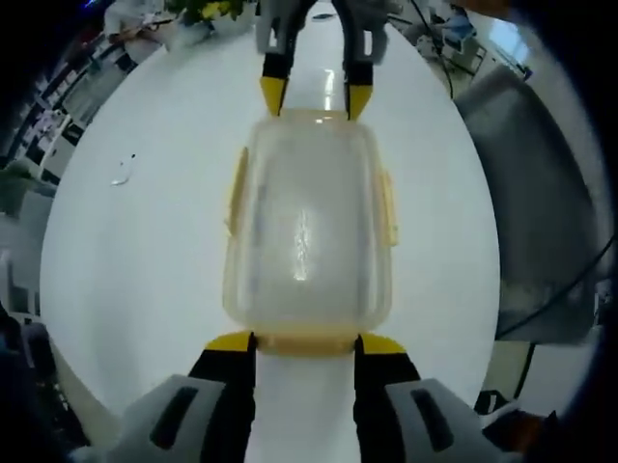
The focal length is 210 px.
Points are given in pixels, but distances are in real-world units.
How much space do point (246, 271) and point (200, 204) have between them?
0.115 m

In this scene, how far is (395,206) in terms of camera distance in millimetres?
203

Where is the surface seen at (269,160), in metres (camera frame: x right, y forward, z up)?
(-0.033, 0.176, 0.072)

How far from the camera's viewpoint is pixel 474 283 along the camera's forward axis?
17.8cm

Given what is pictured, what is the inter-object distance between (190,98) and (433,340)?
0.528m

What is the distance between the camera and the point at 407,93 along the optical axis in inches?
10.09

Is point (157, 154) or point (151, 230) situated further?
point (157, 154)

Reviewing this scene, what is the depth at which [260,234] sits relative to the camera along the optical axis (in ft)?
0.528

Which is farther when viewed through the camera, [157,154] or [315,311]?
[157,154]

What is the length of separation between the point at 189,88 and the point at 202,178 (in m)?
0.276

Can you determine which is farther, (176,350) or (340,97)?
(340,97)

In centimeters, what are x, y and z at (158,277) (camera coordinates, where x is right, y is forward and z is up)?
(-17.4, 19.3, -4.5)

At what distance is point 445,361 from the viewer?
15.8 cm

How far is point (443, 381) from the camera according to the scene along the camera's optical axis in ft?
0.496

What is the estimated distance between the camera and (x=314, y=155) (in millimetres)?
176

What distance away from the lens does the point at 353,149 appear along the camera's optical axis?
0.595 feet

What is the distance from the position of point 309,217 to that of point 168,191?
0.651ft
